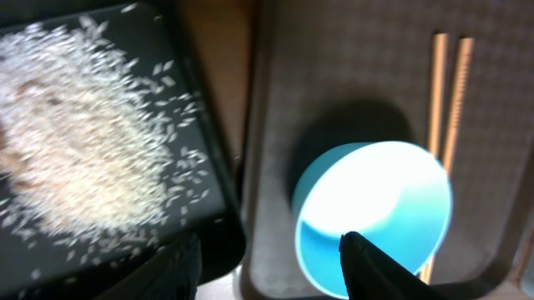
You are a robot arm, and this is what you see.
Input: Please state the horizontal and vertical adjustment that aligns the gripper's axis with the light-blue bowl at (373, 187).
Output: 89 millimetres right, then 58 millimetres down
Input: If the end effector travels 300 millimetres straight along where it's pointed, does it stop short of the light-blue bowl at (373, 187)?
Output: No
